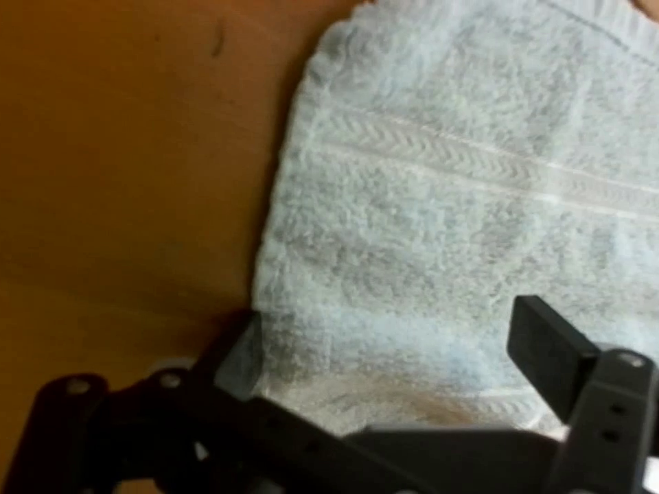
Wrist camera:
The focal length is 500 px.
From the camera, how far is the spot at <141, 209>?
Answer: Roughly 12.1 cm.
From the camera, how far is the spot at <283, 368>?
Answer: Roughly 15.1 cm.
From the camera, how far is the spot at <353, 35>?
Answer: Roughly 13.3 cm.
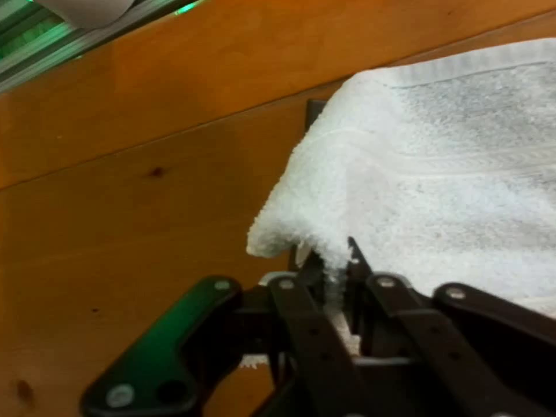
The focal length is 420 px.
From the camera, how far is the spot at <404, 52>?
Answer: Roughly 26.3 cm.
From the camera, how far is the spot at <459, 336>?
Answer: Roughly 9.8 cm.
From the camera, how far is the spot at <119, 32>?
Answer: Roughly 43.3 cm.
